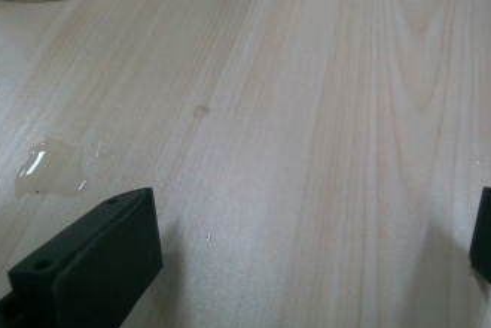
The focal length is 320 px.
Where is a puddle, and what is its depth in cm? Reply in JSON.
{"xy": [48, 164], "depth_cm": 11.0}
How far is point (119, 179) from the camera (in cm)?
10.8
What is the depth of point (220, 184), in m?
0.107
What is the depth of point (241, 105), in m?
0.122
